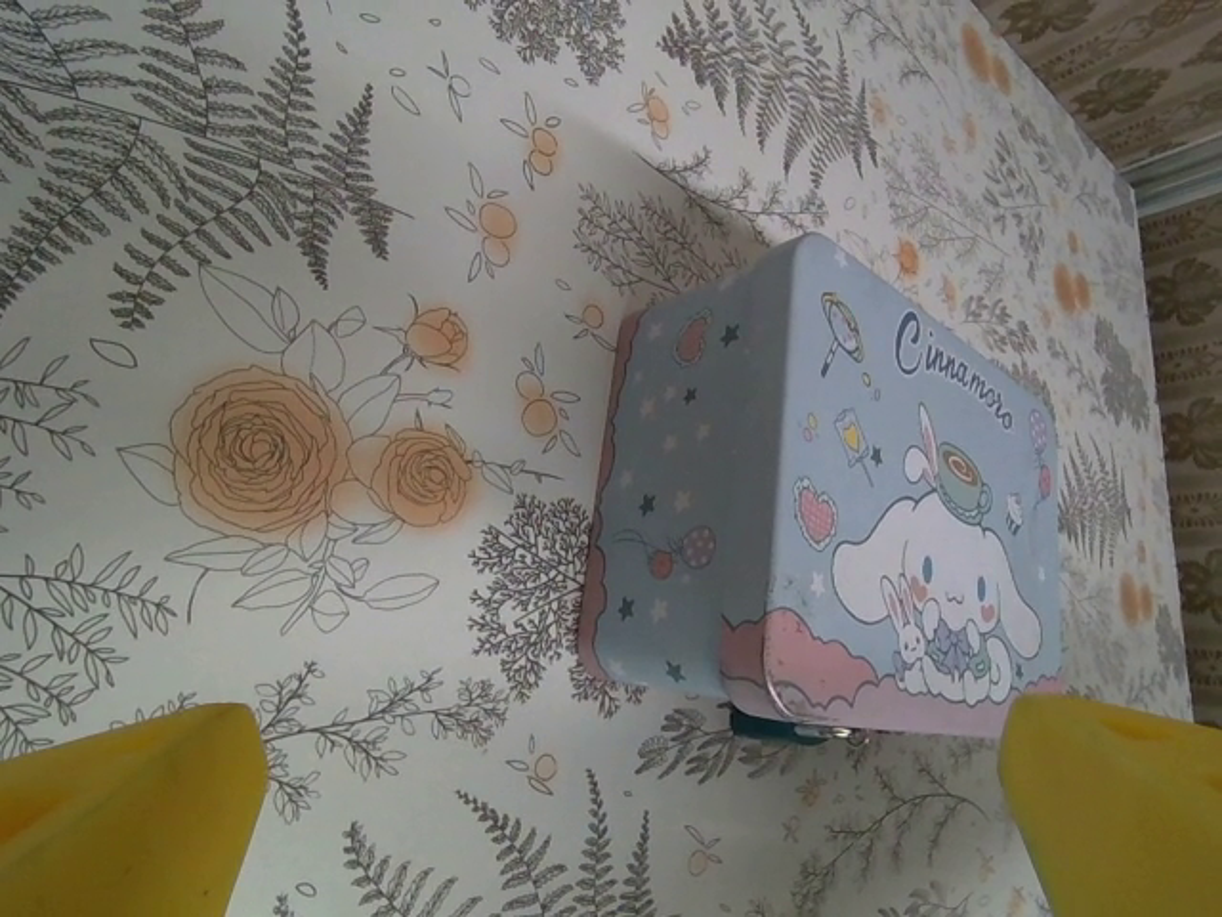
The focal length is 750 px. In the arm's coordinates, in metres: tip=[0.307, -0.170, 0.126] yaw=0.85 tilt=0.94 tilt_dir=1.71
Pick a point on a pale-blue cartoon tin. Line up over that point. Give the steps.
Pale-blue cartoon tin: at (841, 516)
Spot straight below the gripper: (319, 679)
Offset right in the picture ≈ 0.105 m
Offset up in the picture ≈ 0.039 m
Picture right, in the arm's axes = (cos(yaw), sin(yaw)) = (cos(0.85), sin(0.85)) = (0.660, 0.751)
Picture up, in the arm's axes = (-sin(yaw), cos(yaw)) = (-0.751, 0.660)
Move = offset right · picture right + offset up · picture up = 0.105 · (0.660, 0.751) + 0.039 · (-0.751, 0.660) = (0.040, 0.105) m
Goal = tip + move = (0.307, -0.170) + (0.040, 0.105) = (0.347, -0.065) m
Length of the move = √(0.040² + 0.105²) = 0.112 m
Already lined up (within 0.02 m)? 0.112 ≥ 0.02, so no
